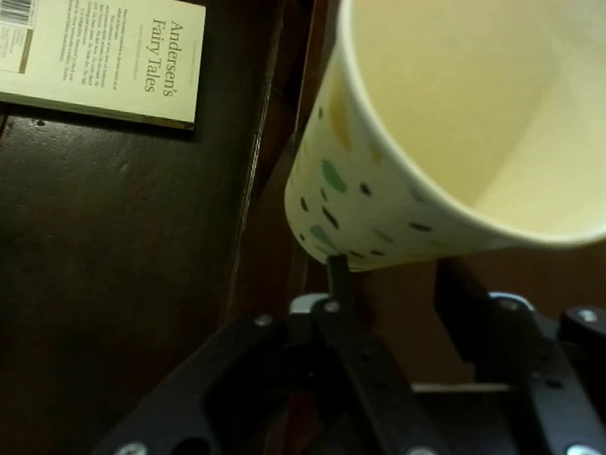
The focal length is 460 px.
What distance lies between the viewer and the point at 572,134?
0.13 m

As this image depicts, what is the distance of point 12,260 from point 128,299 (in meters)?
0.10

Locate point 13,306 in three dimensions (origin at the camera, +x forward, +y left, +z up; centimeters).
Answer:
(39.6, 24.4, -6.6)

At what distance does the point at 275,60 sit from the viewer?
51.5 cm

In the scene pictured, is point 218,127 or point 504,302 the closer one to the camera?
point 504,302

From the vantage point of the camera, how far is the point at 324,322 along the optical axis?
118mm

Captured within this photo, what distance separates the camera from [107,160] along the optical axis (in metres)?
0.45

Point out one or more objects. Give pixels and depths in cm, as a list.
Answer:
- white book (89,60): 44.9 cm

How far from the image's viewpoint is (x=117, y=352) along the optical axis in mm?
406

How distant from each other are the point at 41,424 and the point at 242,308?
18.3 centimetres

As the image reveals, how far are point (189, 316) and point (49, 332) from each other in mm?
115

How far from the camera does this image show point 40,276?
40.7 cm

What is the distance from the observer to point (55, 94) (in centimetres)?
43.3

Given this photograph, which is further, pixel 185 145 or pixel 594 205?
pixel 185 145

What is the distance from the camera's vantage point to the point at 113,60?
45.5 cm

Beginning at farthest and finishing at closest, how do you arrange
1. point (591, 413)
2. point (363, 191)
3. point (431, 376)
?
point (431, 376)
point (363, 191)
point (591, 413)

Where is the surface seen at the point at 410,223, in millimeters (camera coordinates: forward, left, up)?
(111, -26, 1)

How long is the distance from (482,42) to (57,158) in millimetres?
408
